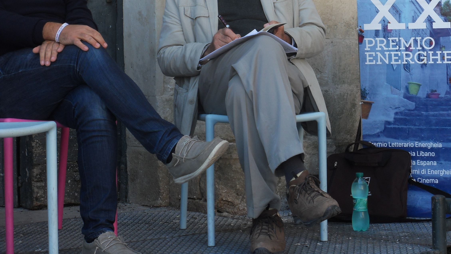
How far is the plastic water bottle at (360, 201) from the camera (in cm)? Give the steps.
Edges: (358, 172), (360, 231)
Actual size ≈ 24.2 cm
Apparent size = √((360 - 358)² + (231 - 172)²) = 59 px
Focal length ≈ 1450 px
Depth = focal length × actual size / apparent size = 1450 × 24.2 / 59 = 594.7 cm
